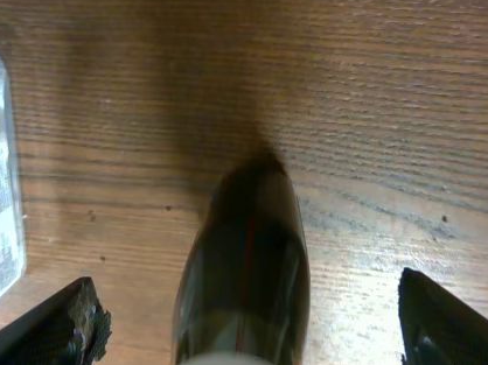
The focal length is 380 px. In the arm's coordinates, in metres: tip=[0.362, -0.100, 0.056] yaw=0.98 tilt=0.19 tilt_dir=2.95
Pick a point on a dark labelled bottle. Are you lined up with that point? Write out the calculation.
Dark labelled bottle: pixel (242, 301)
Where the gripper would land: (245, 204)
Offset right in the image ≈ 0.003 m
Offset up in the image ≈ 0.009 m (measured in the arm's xy plane; from this camera angle, the point appears below the landing spot)
Image right, in the arm's axes = (cos(yaw), sin(yaw)) = (cos(0.98), sin(0.98)) = (0.557, 0.830)
Image up, in the arm's axes = (-sin(yaw), cos(yaw)) = (-0.830, 0.557)
Move = offset right · image right + offset up · image up = 0.003 · (0.557, 0.830) + 0.009 · (-0.830, 0.557) = (-0.006, 0.008) m
Target = tip + move = (0.362, -0.100) + (-0.006, 0.008) = (0.356, -0.092) m
Length of the move = √((-0.006)² + 0.008²) = 0.010 m
Lined up (within 0.02 m)? 0.010 < 0.02, so yes
